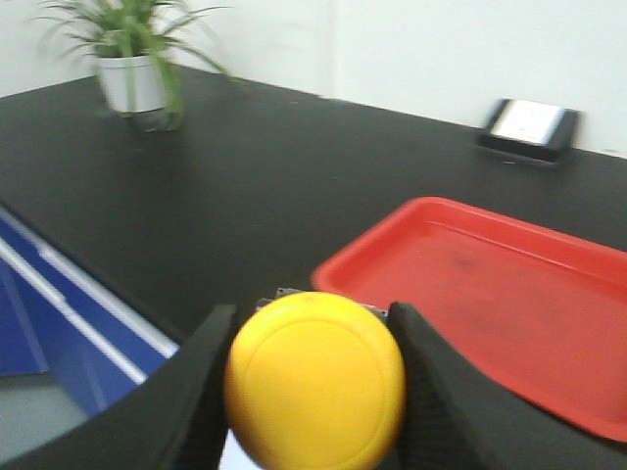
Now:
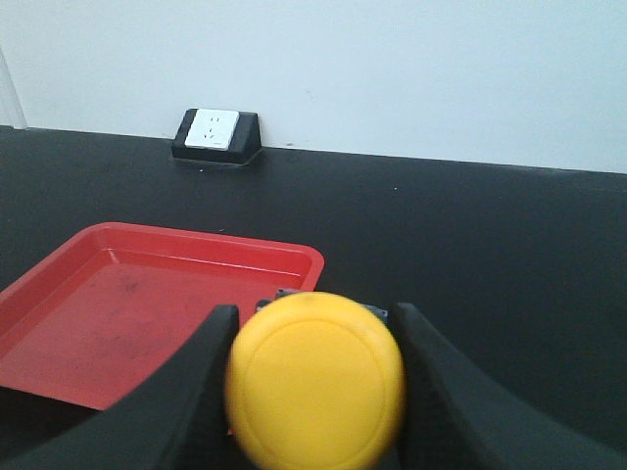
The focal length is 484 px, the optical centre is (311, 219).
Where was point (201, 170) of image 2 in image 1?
[507, 162]
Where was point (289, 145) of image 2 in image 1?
[609, 151]
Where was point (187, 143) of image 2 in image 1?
[496, 133]
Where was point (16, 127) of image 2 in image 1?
[323, 96]
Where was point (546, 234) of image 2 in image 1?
out of view
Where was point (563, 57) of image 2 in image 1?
out of view
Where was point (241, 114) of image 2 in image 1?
[567, 110]
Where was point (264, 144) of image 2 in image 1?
[574, 145]
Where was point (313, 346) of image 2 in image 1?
moved
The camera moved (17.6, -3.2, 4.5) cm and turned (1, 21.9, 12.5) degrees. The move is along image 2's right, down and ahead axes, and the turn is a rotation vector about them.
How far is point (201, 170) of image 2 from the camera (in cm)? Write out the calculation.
Same point in image 1: (507, 162)
Lens distortion: small
Corrected for the turn = (507, 162) rotated by (-1, -21.9, -12.5) degrees = (299, 155)
Parallax in x = 299 - 201 = 98 px
Pixels from centre = 299 - 311 = -12 px
Depth = (focal length × move right - pixels from centre × move ahead) / parallax = (484 × 17.6 - (-12) × 4.5) / 98 = (8518.4 - (-54)) / 98 = 8572.4 / 98 = 87.5 cm
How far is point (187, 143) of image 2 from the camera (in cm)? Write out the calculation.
Same point in image 1: (496, 133)
Lens distortion: small
Corrected for the turn = (496, 133) rotated by (-1, -21.9, -12.5) degrees = (284, 130)
Parallax in x = 284 - 187 = 97 px
Pixels from centre = 284 - 311 = -27 px
Depth = (focal length × move right - pixels from centre × move ahead) / parallax = (484 × 17.6 - (-27) × 4.5) / 97 = (8518.4 - (-121.5)) / 97 = 8639.9 / 97 = 89.1 cm
